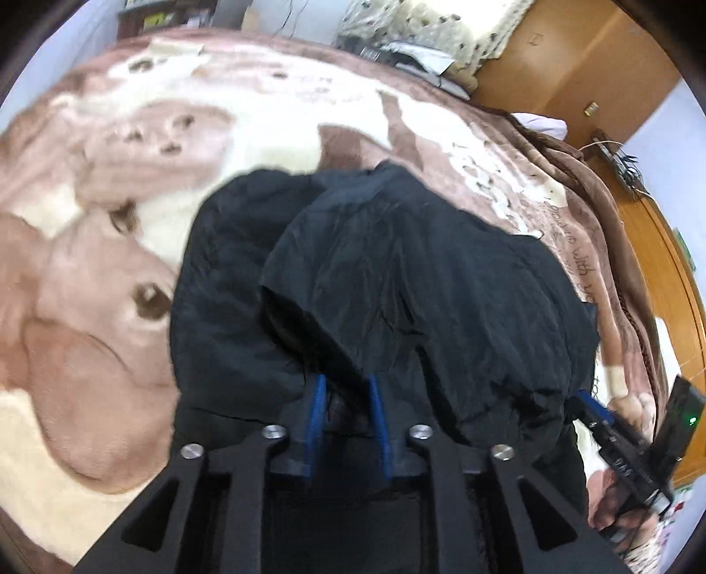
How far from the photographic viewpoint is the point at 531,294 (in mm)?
189

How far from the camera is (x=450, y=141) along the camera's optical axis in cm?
51.6

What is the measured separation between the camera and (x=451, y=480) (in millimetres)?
55

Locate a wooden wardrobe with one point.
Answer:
(574, 52)

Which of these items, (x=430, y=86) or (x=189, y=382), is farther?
(x=430, y=86)

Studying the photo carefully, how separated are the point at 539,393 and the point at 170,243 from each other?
1.066 feet

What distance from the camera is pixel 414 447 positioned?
0.238ft

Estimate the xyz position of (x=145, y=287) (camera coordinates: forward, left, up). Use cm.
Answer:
(18.6, 17.5, 1.8)

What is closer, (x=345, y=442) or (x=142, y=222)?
(x=345, y=442)

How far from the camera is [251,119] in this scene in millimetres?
311

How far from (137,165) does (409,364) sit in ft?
1.123

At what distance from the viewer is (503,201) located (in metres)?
0.464

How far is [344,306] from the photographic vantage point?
0.139 m

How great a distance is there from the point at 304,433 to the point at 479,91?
72.57 inches

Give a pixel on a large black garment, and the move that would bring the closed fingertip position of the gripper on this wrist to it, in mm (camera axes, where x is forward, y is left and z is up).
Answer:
(419, 287), offset (25, -40, 47)

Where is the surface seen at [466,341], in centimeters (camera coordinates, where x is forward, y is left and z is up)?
(15.2, -6.9, -2.0)

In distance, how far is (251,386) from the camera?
0.137m

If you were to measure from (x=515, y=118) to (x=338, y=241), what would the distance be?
3.803 feet

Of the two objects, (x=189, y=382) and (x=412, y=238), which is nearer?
(x=189, y=382)
